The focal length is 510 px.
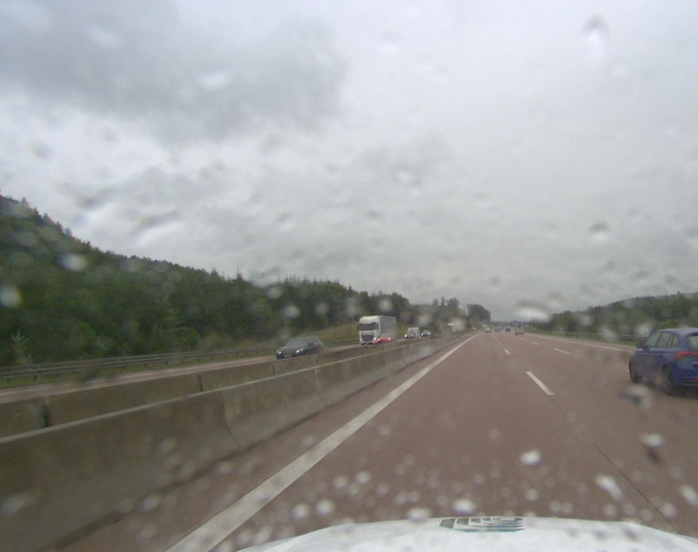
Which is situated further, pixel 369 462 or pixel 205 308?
pixel 205 308

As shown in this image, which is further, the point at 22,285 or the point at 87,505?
the point at 22,285

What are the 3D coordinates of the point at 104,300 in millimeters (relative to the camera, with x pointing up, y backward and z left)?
(-2756, -57447, 22714)

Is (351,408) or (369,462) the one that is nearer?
(369,462)

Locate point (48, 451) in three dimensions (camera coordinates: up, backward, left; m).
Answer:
(-1.31, -4.33, 2.13)

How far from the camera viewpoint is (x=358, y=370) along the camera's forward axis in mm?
13270

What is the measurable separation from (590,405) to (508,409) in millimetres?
1655

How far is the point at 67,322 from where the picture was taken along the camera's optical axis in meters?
51.7

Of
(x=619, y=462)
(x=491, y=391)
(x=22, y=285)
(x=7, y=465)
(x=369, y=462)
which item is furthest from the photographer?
(x=22, y=285)

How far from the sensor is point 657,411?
761 centimetres

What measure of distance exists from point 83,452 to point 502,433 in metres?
4.77

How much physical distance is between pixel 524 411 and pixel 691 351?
12.0ft

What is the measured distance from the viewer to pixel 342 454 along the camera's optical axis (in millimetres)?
6100

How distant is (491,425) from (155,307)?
6132 cm

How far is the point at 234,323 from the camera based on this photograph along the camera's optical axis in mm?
80892

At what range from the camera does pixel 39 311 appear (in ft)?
167

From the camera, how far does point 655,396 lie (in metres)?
9.20

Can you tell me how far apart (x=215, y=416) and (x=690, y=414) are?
714 centimetres

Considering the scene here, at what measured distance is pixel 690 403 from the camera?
27.1ft

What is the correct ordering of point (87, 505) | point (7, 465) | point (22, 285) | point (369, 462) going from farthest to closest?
point (22, 285) → point (369, 462) → point (87, 505) → point (7, 465)

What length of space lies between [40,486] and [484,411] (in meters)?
6.49

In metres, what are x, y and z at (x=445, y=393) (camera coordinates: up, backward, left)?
(-2.68, -11.48, -2.29)

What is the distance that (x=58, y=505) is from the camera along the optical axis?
4.22 m
